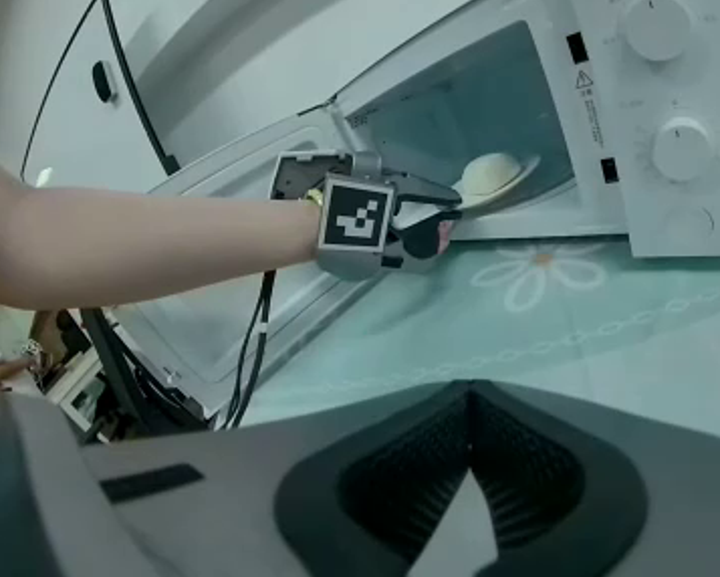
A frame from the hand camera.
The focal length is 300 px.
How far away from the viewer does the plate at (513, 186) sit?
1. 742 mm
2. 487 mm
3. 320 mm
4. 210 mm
3
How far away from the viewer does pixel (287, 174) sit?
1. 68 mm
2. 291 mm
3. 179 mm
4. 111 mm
2
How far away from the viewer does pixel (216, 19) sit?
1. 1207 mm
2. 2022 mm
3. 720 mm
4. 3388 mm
3
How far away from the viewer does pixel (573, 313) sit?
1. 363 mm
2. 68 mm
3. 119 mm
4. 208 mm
4
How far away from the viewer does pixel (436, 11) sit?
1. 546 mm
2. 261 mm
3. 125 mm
1
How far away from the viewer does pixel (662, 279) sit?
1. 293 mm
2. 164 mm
2
